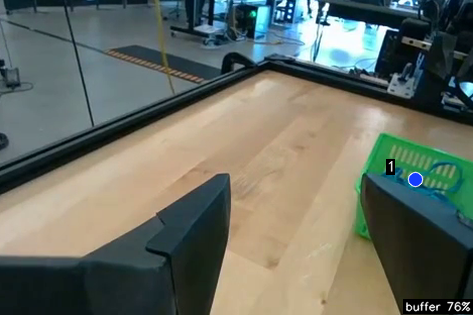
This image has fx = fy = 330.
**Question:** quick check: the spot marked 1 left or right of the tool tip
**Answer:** That's right.

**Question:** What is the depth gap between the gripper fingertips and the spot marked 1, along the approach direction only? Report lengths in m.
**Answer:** 0.254 meters or so.

